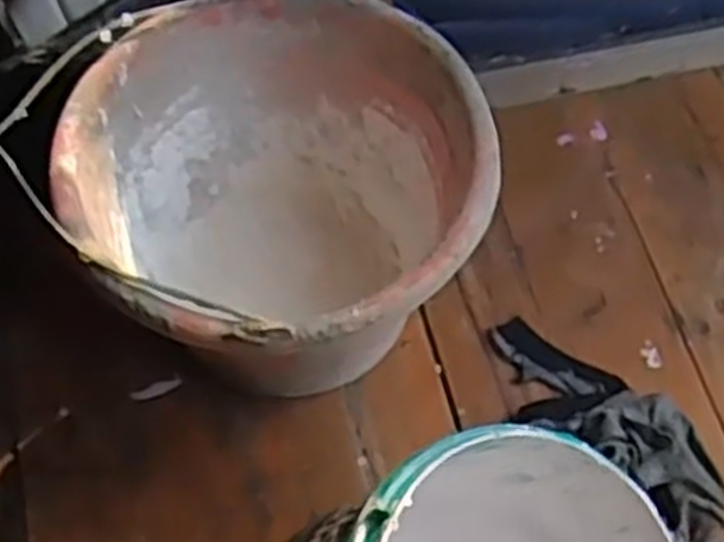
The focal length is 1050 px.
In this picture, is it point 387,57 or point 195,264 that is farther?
point 195,264

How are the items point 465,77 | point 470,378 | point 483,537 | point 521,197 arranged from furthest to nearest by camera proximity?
point 521,197
point 470,378
point 465,77
point 483,537

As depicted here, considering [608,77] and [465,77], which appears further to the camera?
[608,77]

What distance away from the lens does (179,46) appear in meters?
0.668

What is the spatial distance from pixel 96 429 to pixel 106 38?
0.245m

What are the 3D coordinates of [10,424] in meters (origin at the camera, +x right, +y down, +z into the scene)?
(-0.232, 0.101, 0.684)

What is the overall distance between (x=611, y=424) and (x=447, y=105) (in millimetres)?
216

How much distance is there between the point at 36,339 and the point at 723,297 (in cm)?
46.7

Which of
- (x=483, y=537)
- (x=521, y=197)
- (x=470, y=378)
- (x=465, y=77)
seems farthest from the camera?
(x=521, y=197)

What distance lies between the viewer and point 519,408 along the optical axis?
678 millimetres

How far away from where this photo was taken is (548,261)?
2.430 ft

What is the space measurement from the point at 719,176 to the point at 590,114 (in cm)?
10.4

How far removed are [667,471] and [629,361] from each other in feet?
0.315

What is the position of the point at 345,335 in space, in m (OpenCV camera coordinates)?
(-0.009, 0.033, 0.533)

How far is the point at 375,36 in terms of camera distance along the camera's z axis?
654 millimetres

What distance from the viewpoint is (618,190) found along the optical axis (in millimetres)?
775

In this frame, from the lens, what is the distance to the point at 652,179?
779 mm

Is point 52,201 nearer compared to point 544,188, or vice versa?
point 52,201

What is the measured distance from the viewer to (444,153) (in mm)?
640

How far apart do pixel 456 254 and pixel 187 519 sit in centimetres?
24.1

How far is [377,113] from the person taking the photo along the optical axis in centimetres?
69.4

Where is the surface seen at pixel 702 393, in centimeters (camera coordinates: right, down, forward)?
(22.0, 8.0, 68.2)

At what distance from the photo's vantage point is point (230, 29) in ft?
2.220
